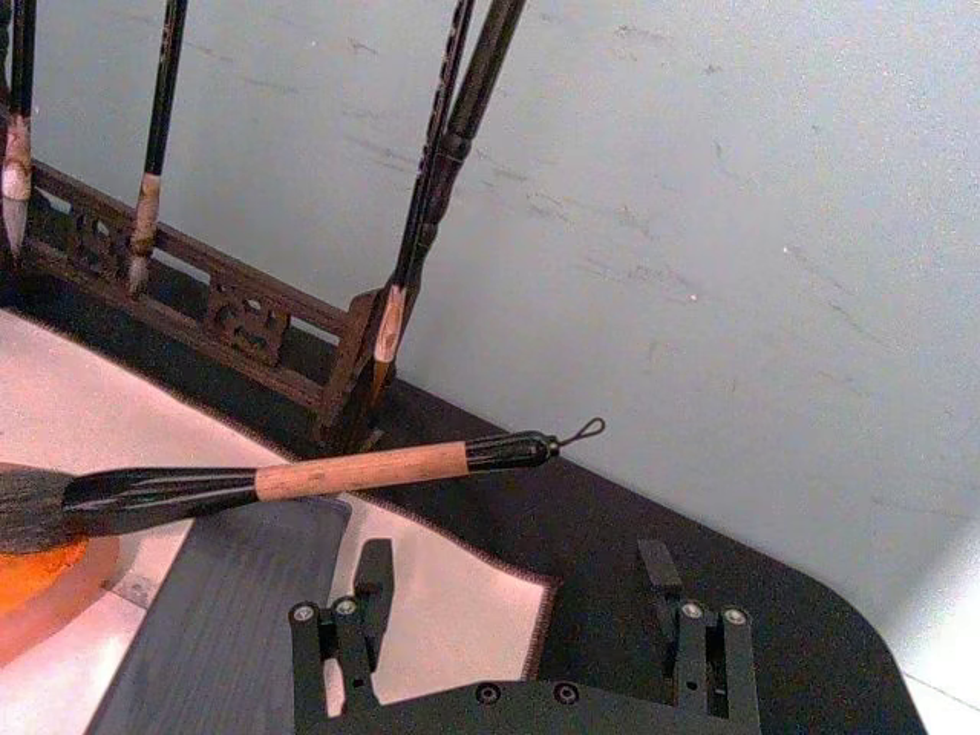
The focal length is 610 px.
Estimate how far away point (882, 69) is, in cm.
33.8
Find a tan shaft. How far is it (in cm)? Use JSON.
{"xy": [352, 473], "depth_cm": 22.8}
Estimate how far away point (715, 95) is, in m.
0.364
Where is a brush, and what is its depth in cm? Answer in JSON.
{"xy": [49, 509], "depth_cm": 21.3}
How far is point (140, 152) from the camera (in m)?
0.487
